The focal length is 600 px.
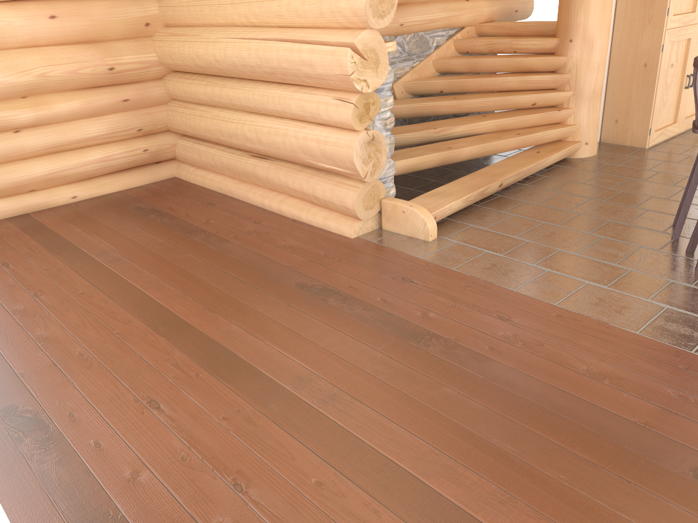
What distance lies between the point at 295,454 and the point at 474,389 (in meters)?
0.98

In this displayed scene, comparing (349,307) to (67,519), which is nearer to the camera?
(67,519)

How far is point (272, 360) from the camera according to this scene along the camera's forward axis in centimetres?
343

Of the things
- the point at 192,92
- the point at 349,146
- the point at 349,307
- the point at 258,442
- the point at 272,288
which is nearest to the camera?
the point at 258,442

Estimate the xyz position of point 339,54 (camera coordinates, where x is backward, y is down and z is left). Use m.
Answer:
(-4.48, -1.54, 0.07)

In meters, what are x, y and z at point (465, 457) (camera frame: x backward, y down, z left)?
(-2.64, 0.86, -0.51)

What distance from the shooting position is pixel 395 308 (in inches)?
154

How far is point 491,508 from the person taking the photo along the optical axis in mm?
2383

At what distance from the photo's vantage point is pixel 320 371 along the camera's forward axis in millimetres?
3305

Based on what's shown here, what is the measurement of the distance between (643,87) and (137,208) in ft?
19.0

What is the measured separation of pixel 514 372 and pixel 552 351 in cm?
31

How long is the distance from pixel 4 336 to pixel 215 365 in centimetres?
151

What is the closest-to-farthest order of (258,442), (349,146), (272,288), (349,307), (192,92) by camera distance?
(258,442)
(349,307)
(272,288)
(349,146)
(192,92)

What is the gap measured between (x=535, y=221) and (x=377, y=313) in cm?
205

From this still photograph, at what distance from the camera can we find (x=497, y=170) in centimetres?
596

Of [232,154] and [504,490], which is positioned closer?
[504,490]

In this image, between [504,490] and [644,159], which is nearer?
[504,490]

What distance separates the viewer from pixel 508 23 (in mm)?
7059

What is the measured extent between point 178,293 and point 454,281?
1948 millimetres

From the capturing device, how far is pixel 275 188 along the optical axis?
578 centimetres

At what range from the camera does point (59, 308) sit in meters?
4.16

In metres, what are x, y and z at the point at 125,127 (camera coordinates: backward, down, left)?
(-6.59, -1.47, 2.44)

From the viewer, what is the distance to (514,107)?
6708mm
